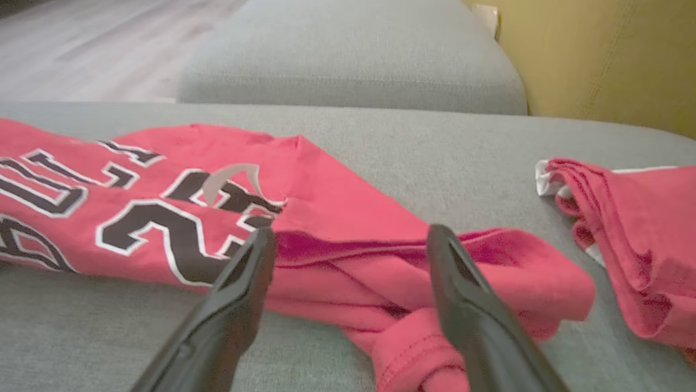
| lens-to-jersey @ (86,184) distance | 7.7 in |
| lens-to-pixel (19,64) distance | 59.2 in |
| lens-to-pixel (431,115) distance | 15.3 in |
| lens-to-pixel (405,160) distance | 11.9 in |
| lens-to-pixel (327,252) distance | 6.5 in |
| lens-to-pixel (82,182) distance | 7.8 in |
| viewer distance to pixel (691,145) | 15.5 in |
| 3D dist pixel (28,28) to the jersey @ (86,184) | 95.6 in |
